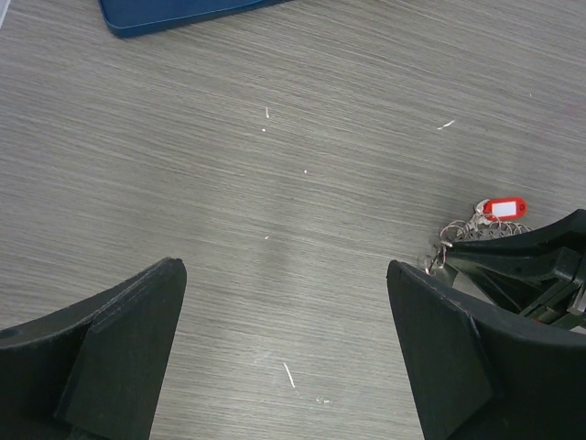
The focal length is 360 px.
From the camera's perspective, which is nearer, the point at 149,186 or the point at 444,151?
the point at 149,186

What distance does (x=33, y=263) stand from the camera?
29.6 cm

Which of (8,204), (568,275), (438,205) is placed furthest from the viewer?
(438,205)

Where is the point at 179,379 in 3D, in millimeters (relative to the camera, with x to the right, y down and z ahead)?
(-97, 135, 305)

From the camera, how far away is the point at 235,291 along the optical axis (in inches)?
12.62

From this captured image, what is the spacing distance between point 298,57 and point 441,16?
0.170 meters

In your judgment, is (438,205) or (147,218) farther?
(438,205)

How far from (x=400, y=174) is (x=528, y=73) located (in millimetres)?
199

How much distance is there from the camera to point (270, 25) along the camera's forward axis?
0.353 meters

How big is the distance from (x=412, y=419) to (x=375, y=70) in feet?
1.125

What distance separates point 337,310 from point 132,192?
0.697 ft

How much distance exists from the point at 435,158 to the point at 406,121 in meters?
0.048

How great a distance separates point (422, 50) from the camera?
378 millimetres

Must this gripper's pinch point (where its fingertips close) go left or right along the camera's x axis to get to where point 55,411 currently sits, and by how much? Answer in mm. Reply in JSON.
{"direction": "left", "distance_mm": 42}

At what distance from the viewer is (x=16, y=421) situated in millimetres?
61

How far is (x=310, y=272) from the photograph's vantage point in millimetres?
333

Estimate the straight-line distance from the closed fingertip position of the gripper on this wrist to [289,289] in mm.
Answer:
184

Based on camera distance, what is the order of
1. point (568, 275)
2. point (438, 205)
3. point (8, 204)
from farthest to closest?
point (438, 205)
point (8, 204)
point (568, 275)

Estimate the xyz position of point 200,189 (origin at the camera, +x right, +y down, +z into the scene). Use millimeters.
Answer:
(-85, -29, 325)

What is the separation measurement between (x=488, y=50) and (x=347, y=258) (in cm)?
28.1

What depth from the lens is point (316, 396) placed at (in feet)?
1.057

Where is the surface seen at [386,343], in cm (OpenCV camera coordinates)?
(8.8, 11.4, 33.8)

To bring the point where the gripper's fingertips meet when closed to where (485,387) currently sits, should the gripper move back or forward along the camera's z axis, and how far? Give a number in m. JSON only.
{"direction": "back", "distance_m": 0.074}

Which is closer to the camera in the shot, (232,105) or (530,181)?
(232,105)

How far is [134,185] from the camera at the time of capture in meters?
0.316

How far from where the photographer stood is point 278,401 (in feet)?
1.038

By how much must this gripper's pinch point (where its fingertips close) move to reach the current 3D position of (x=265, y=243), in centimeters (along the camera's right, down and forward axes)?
(-2.3, 0.1, 18.0)
